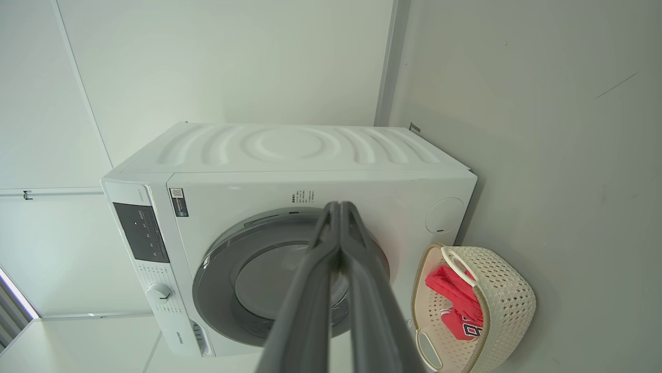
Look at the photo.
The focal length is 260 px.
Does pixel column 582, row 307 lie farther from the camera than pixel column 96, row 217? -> No
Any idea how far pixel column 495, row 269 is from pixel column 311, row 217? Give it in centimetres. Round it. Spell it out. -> Thirty-eight centimetres
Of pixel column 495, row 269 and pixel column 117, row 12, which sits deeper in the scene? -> Pixel column 117, row 12
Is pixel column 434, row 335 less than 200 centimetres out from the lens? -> Yes
